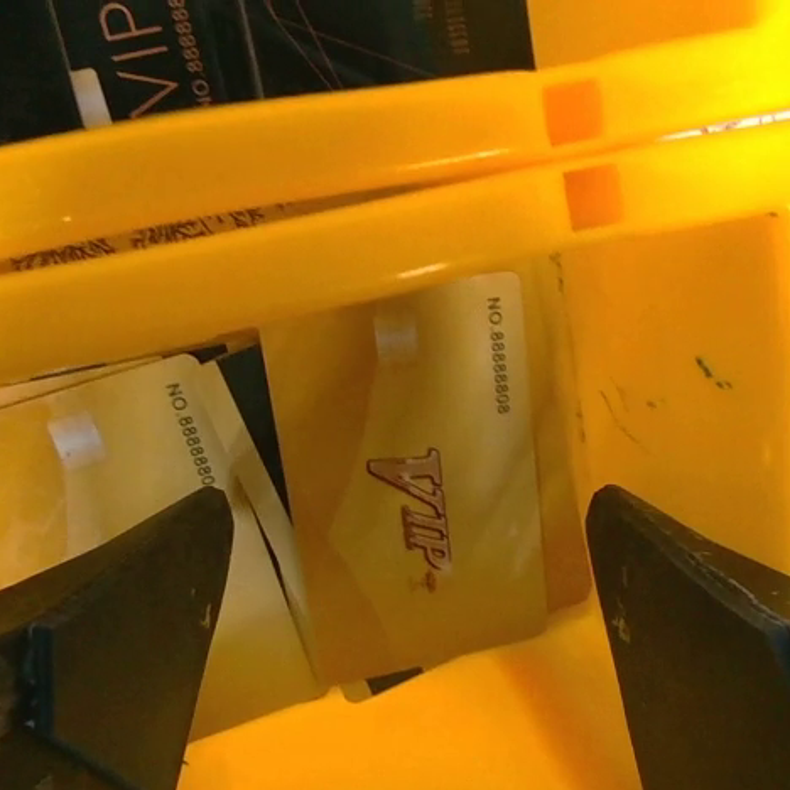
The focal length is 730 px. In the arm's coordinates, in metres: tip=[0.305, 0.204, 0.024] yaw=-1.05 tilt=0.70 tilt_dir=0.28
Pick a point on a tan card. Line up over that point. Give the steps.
Tan card: at (397, 372)
Spot straight below the gripper: (402, 493)
Offset right in the image ~ -0.001 m
Offset up in the image ~ 0.026 m
Image right, in the arm's axes = (cos(yaw), sin(yaw)) = (cos(-1.05), sin(-1.05)) = (0.498, -0.867)
Image up, in the arm's axes = (-sin(yaw), cos(yaw)) = (0.867, 0.498)
Move = offset right * image right + offset up * image up = -0.001 * (0.498, -0.867) + 0.026 * (0.867, 0.498) = (0.022, 0.014) m
Goal = tip + move = (0.305, 0.204) + (0.022, 0.014) = (0.327, 0.218) m
Distance to move = sqrt(0.022**2 + 0.014**2) = 0.026 m
Lined up already (within 0.02 m)? 0.026 >= 0.02, so no
